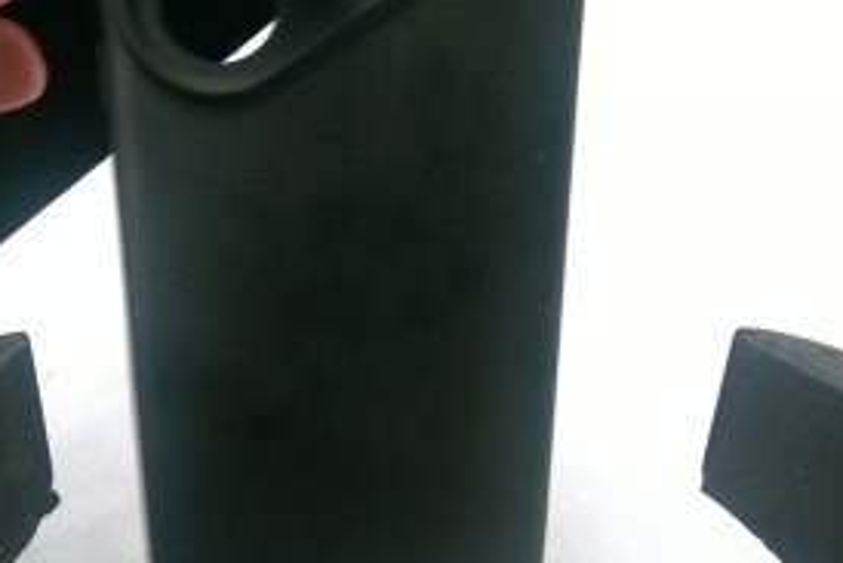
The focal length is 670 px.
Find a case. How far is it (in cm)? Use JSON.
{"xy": [339, 321], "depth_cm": 10.6}
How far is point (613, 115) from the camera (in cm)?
27.6
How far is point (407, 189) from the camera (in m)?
0.102
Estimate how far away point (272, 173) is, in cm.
10.0
